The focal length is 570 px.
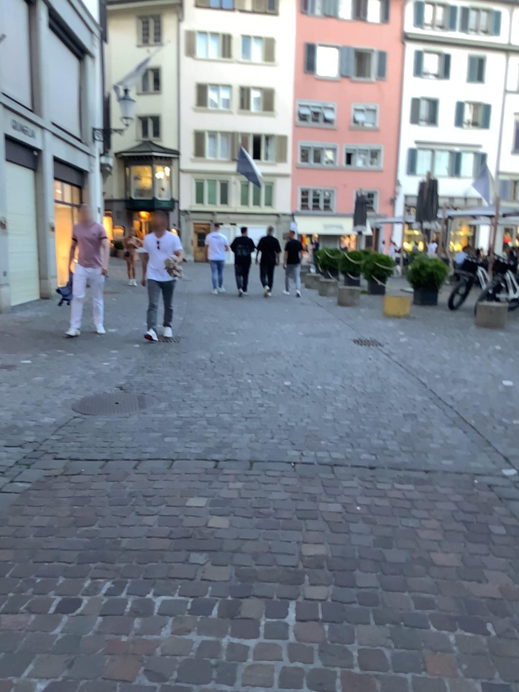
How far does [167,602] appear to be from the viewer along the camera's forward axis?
2.05 m

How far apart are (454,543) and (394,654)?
2.64 feet

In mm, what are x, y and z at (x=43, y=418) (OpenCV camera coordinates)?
(-1611, 604, 4273)

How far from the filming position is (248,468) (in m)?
3.33

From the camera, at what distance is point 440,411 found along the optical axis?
4496 mm

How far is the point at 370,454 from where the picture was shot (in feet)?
11.7

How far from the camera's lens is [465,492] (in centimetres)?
302

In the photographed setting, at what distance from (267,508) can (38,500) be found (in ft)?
3.91

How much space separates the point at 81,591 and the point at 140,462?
1296 millimetres

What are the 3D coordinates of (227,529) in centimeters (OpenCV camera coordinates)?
(-14, 87, 258)

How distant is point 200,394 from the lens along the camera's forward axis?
4.88 m

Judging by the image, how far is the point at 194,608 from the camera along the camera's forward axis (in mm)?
2020

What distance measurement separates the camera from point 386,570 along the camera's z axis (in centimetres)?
226

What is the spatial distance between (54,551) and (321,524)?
1182 mm

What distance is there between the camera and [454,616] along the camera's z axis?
2.00m

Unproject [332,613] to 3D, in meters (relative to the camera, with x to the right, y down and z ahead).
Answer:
(0.26, 0.96, 2.00)
